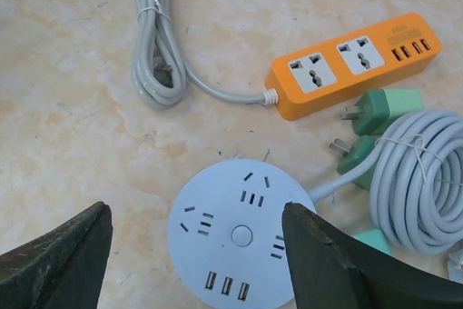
If this photo were mirrored horizontally, on which side of the gripper would the orange socket strip appear, right or left? left
Does nudging the orange socket strip toward the right edge of the picture mean closing in on the round white socket sideways? no
If you index the photo as a matrix with rows counted from the top, does the orange socket strip sit in an earlier row than the round white socket? yes
